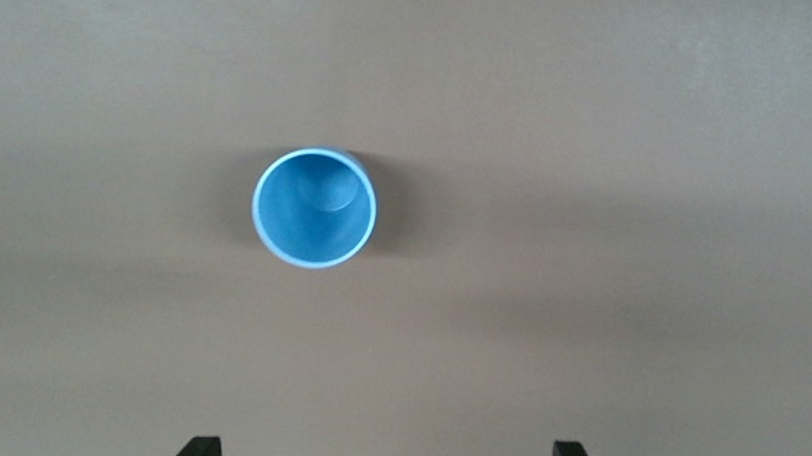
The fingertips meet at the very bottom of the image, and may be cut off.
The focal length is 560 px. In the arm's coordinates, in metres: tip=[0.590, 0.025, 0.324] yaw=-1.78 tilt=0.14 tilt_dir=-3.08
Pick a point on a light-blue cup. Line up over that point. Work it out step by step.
Light-blue cup: at (314, 202)
Where the gripper would land: (397, 224)
Offset right in the image ~ -0.068 m
Offset up in the image ~ 0.019 m
Image right, in the arm's axes = (cos(yaw), sin(yaw)) = (cos(-1.78), sin(-1.78)) = (-0.208, -0.978)
Image up, in the arm's axes = (-sin(yaw), cos(yaw)) = (0.978, -0.208)
Move = offset right * image right + offset up * image up = -0.068 * (-0.208, -0.978) + 0.019 * (0.978, -0.208) = (0.033, 0.063) m
Goal = tip + move = (0.590, 0.025) + (0.033, 0.063) = (0.623, 0.088) m
Length of the move = sqrt(0.033**2 + 0.063**2) = 0.071 m
Lined up before the move (within 0.02 m)? 0.071 >= 0.02, so no
